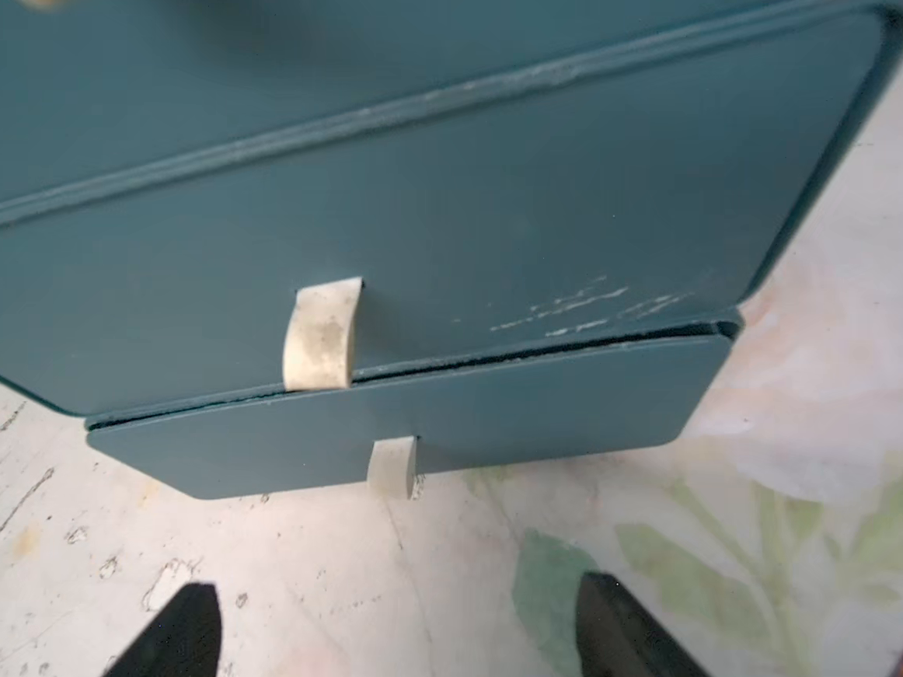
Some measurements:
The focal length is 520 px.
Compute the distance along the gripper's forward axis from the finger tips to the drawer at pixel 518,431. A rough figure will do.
around 0.07 meters
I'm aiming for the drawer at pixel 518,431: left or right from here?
right
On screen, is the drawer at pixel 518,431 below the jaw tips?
no
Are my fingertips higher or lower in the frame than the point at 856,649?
higher
